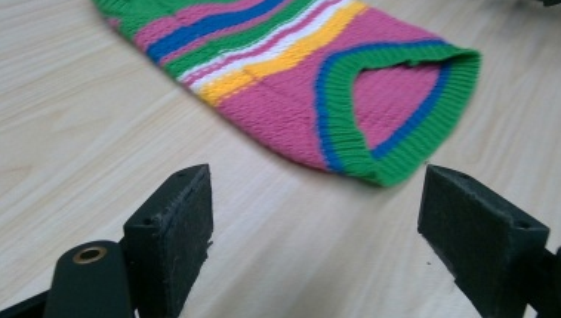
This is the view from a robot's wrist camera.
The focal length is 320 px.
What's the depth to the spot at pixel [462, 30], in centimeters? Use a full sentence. The depth of the spot at pixel [462, 30] is 26.5 centimeters.
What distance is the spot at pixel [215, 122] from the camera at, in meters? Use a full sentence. Along the camera's viewing axis, the spot at pixel [215, 122] is 0.176 meters out.
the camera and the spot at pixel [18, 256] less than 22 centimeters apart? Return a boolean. true
